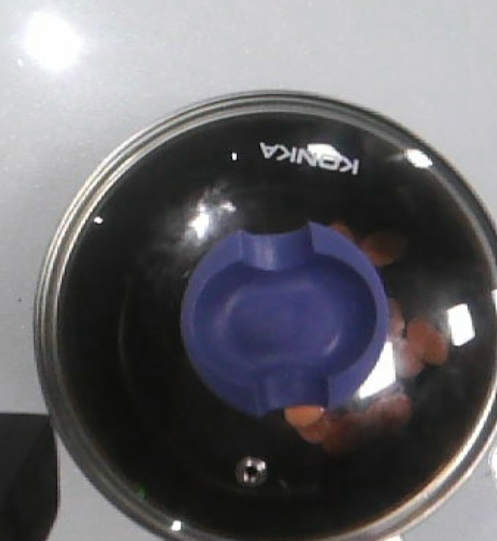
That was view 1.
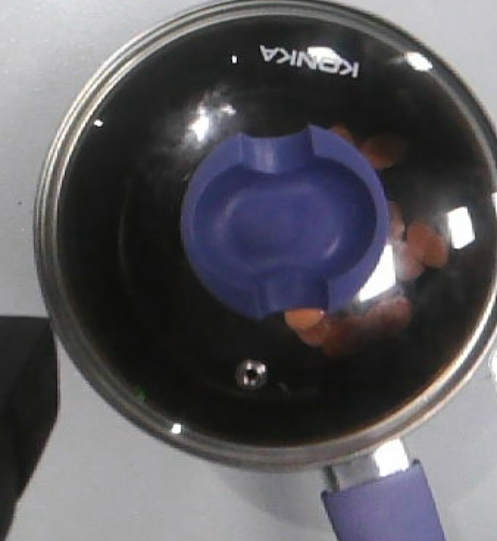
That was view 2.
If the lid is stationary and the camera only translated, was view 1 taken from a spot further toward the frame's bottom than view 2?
No
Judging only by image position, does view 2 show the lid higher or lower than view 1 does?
Higher
